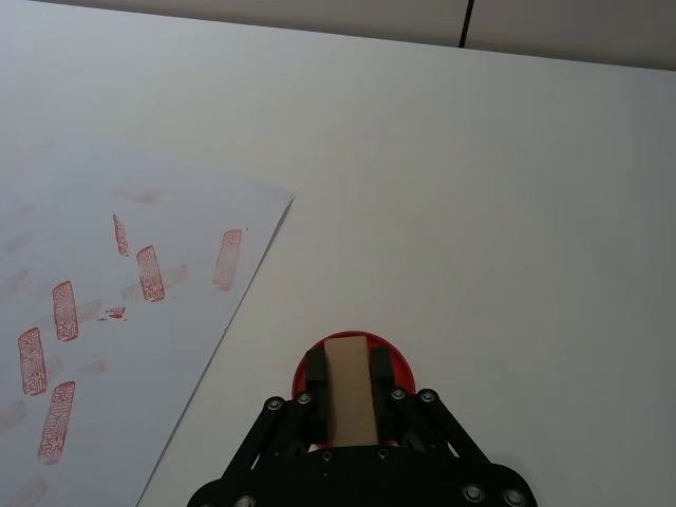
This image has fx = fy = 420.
Operator: Check whether the distance from the camera to the stamp at (348, 390) is below 33 cm.
1. No
2. Yes
Robot: 2
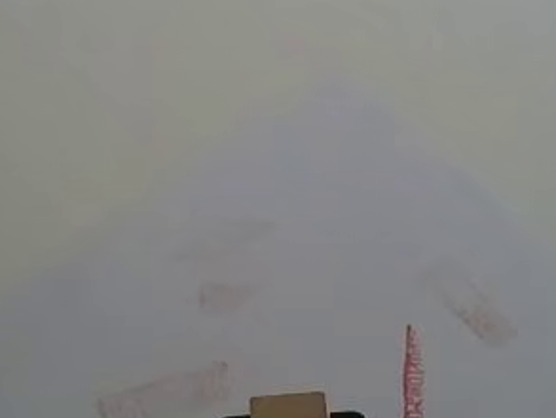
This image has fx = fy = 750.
Operator: Check whether the distance from the camera to the point at (29, 175) is below 60 cm.
1. No
2. Yes
Robot: 2
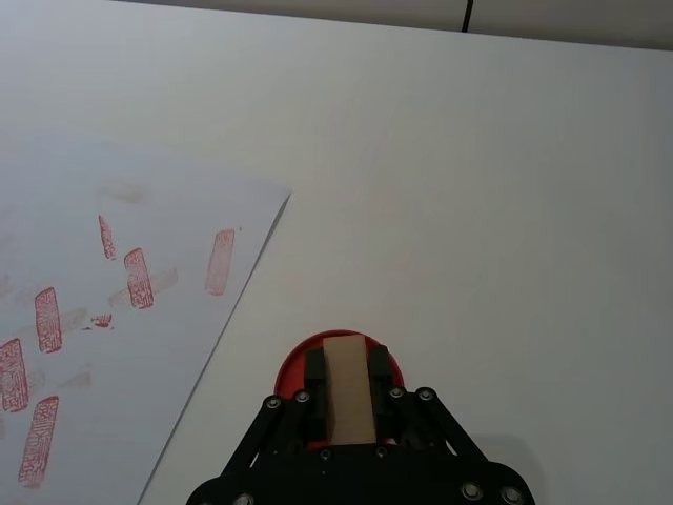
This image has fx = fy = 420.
Operator: Check whether the distance from the camera to the stamp at (347, 404) is below 30 cm.
1. No
2. Yes
Robot: 2
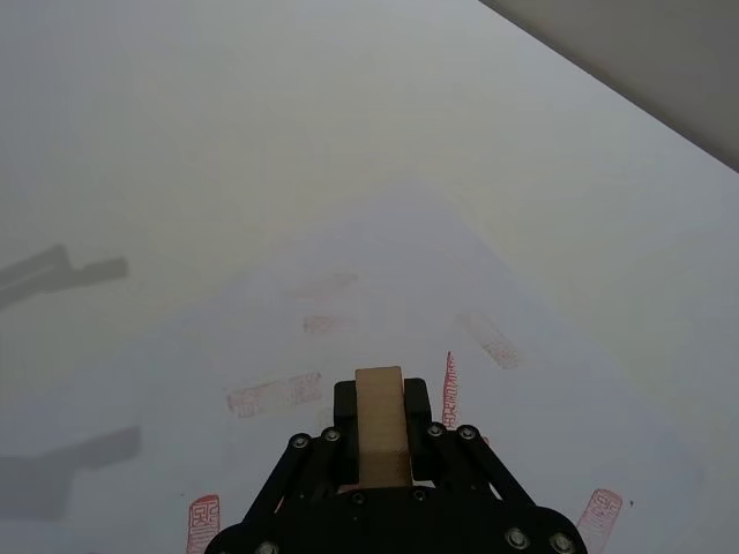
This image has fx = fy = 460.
Operator: Check whether the distance from the camera to the point at (644, 201) is below 60 cm.
1. No
2. Yes
Robot: 2
